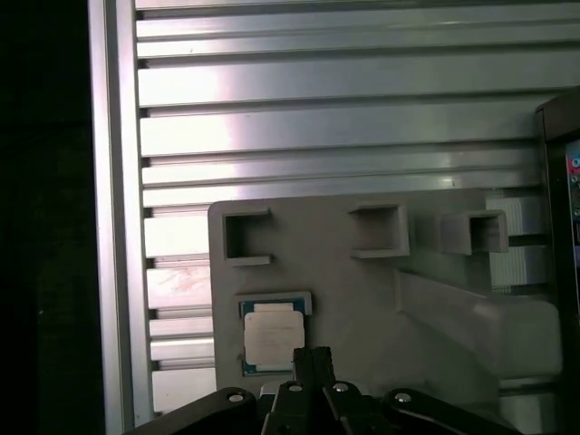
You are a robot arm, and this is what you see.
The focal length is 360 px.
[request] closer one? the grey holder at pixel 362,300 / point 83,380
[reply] The grey holder at pixel 362,300
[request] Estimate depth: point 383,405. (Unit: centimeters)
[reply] 10.9 centimeters
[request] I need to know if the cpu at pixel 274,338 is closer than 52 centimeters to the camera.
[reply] Yes
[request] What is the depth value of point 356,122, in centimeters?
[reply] 28.7 centimeters
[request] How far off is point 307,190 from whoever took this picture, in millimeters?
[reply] 285 millimeters
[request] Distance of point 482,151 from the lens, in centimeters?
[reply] 28.9 centimeters
